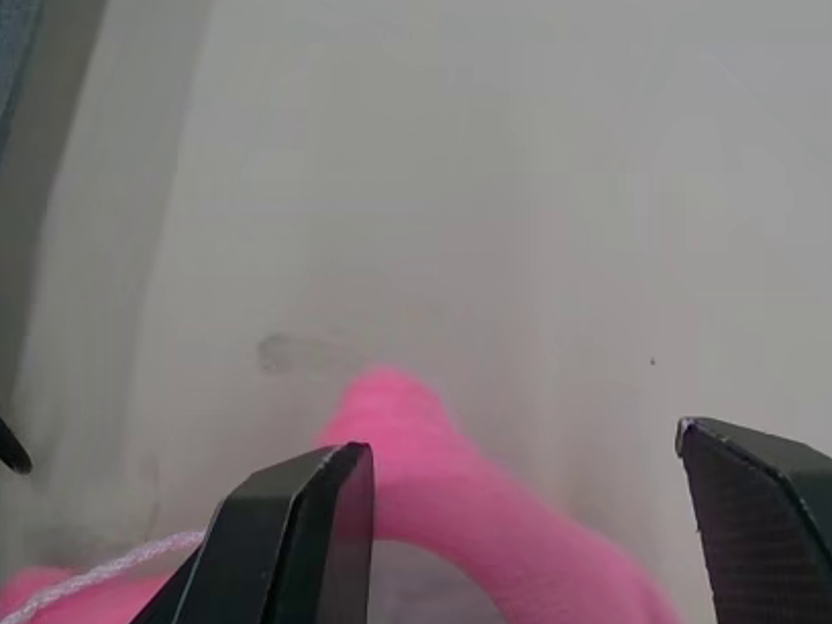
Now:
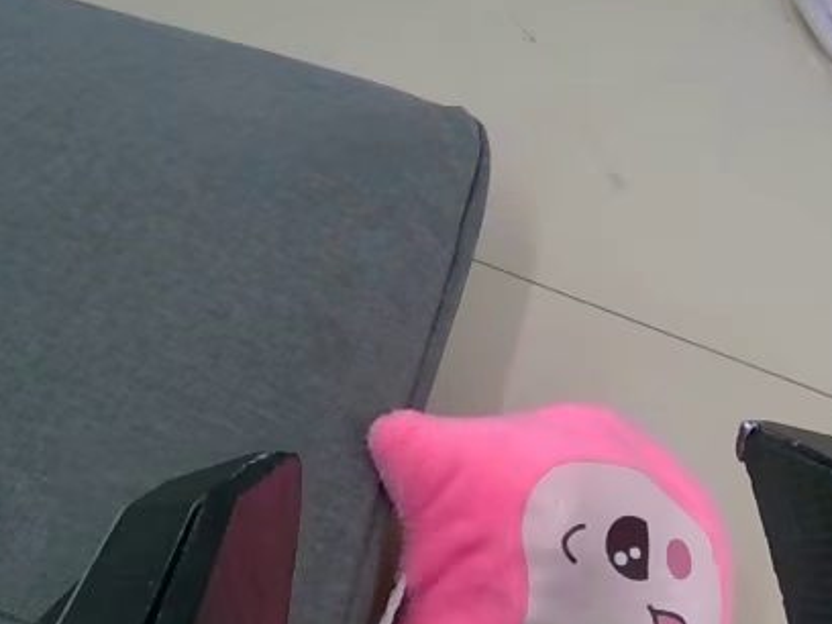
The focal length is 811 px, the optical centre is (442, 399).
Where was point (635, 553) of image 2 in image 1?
moved
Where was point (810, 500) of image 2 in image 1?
on the gripper
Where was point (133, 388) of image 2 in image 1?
out of view
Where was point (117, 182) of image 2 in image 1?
out of view
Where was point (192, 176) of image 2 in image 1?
out of view
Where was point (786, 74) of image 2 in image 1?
out of view
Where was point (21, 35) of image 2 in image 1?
out of view
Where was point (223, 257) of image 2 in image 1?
out of view
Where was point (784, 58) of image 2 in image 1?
out of view
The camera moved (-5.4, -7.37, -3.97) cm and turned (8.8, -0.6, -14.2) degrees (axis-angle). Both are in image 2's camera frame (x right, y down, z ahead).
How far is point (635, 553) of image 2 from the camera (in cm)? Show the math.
Match in image 1: it moved, so can't triangulate
Depth ~ 17.5 cm
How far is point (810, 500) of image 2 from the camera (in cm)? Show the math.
Match in image 1: it moves with the camera, so can't triangulate
Depth ~ 8.7 cm
